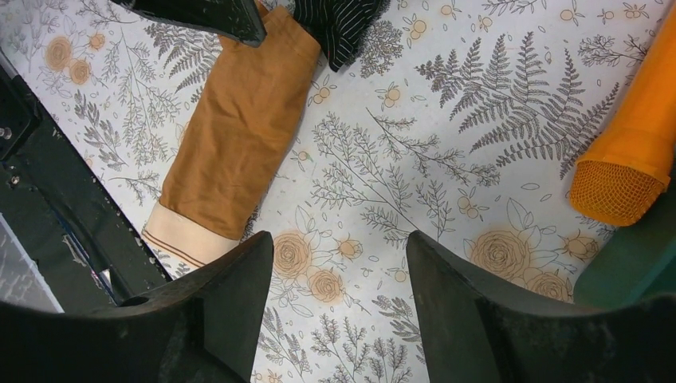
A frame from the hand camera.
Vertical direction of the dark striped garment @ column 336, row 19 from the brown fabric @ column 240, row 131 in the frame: up
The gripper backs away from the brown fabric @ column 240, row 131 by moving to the right.
